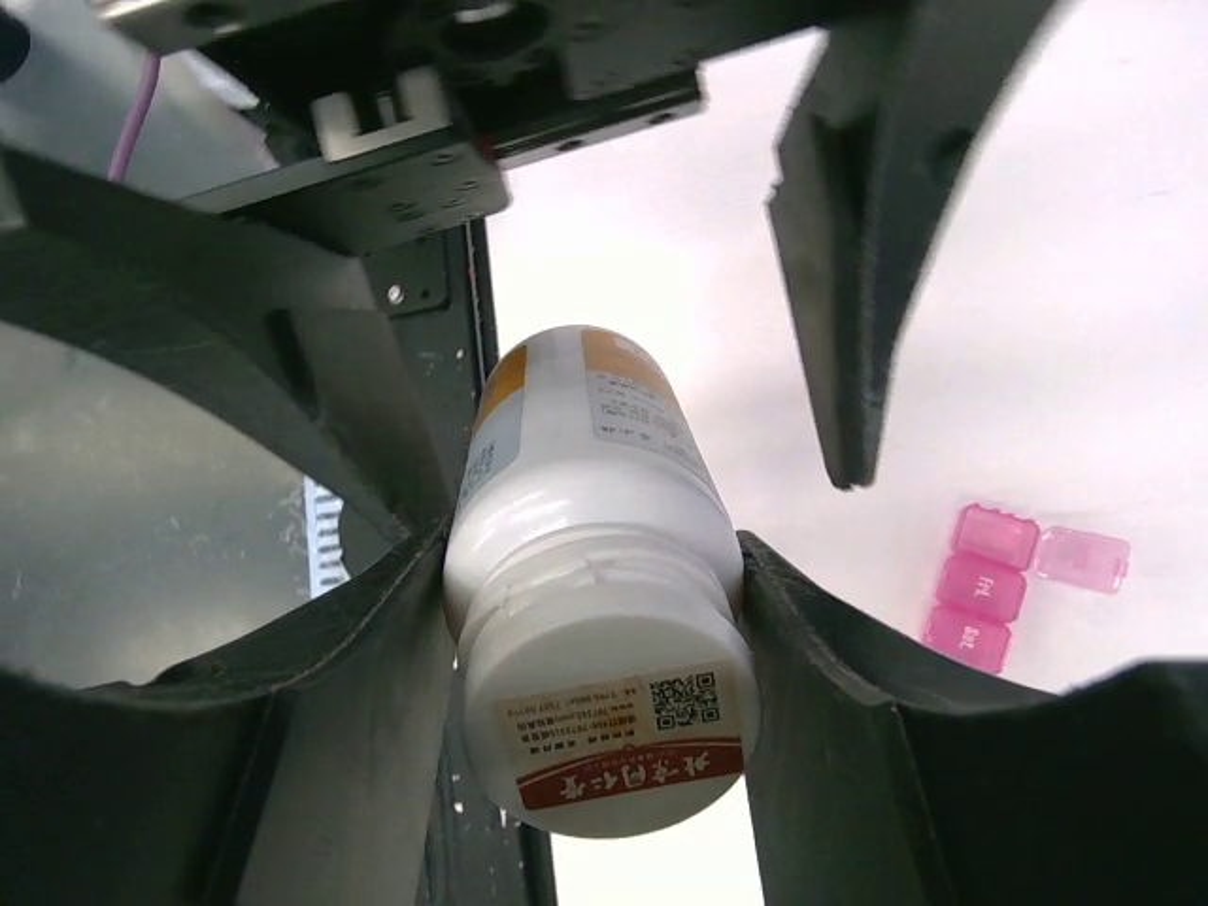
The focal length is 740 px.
Q1. How wide does the white bottle measure, in m? A rough figure will do. Number only.
A1. 0.05

Q2. How wide does the white cap measure, in m? A rough figure will do. Number only.
A2. 0.04

Q3. Is the white bottle or the orange label at column 510, row 372 the nearer one?
A3. white bottle

Q4. What depth would a depth sensor at the camera report for the white cap, in m? A rough figure will do. Number only.
A4. 0.09

Q5. How far apart, point to point, are the orange label at column 510, row 372 and the white bottle at column 593, row 567, in m? A rough figure will do. Number only.
A5. 0.08

